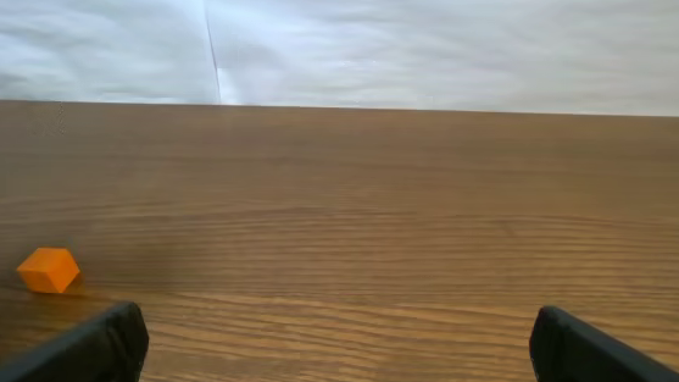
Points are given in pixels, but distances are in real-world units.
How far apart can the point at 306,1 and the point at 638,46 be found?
45.5 centimetres

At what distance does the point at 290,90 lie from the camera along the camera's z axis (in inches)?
24.48

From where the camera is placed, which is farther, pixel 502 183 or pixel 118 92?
pixel 118 92

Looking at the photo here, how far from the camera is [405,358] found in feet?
0.890

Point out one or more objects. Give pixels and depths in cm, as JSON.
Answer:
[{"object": "orange cube", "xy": [49, 270], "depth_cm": 31.2}]

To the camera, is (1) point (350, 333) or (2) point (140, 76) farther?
(2) point (140, 76)

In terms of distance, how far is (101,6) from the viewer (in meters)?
0.575

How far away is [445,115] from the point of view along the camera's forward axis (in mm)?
604

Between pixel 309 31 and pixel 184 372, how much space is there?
46.9 cm

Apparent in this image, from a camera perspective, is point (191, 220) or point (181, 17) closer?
point (191, 220)

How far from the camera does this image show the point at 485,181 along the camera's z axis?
455 millimetres

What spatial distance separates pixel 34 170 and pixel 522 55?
2.143ft

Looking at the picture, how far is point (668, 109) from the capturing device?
0.589m

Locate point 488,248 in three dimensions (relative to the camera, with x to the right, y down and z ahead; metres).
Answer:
(0.135, 0.052, 0.362)

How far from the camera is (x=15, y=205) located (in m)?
0.422

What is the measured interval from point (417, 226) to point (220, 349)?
210 millimetres

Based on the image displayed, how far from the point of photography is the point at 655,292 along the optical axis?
1.046 ft

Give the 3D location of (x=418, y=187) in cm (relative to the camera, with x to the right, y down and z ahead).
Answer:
(8.8, -0.4, 44.6)
